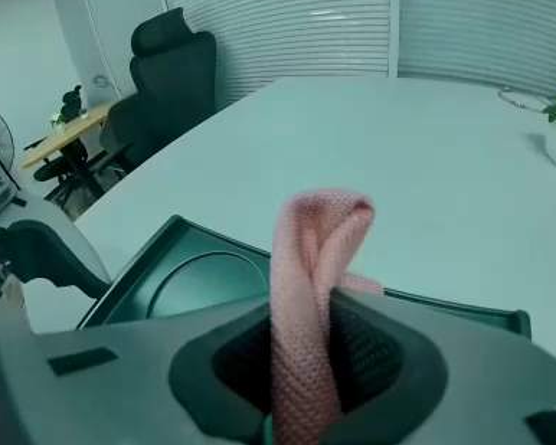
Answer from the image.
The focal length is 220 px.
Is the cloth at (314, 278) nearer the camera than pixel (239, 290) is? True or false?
True.
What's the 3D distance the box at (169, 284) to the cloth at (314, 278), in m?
Approx. 0.103 m.
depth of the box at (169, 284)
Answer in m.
Approx. 0.144 m.
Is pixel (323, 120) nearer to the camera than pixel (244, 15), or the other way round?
Pixel (323, 120).
